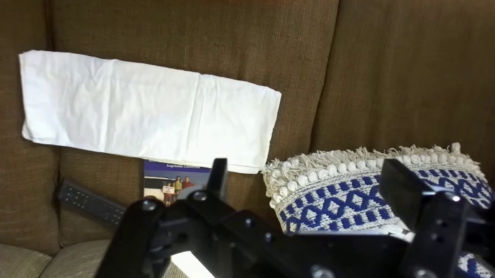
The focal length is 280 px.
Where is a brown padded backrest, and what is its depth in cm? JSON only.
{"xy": [408, 95], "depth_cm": 59.0}
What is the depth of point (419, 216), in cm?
12.6
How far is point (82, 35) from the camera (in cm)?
52.5
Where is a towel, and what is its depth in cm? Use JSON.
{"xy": [157, 113], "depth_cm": 54.7}
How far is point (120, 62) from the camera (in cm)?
52.9
